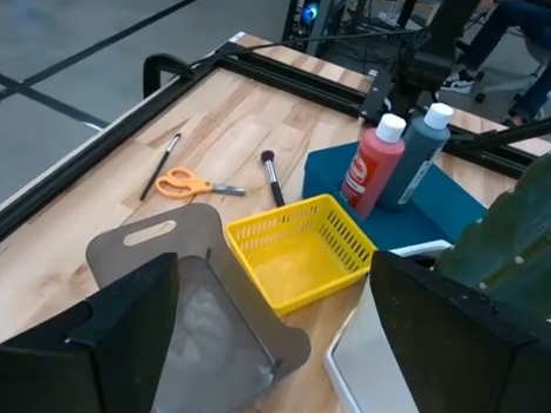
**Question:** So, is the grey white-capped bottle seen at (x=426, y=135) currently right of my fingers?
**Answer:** Yep.

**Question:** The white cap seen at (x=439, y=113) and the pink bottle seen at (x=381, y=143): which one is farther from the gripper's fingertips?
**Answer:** The white cap.

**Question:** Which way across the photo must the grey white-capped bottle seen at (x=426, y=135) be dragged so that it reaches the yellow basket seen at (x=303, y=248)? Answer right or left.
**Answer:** Left.

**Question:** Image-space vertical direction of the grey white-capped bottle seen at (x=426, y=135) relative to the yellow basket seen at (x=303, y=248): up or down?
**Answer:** Up.

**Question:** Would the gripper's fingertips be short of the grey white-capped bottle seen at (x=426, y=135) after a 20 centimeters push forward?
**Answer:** Yep.

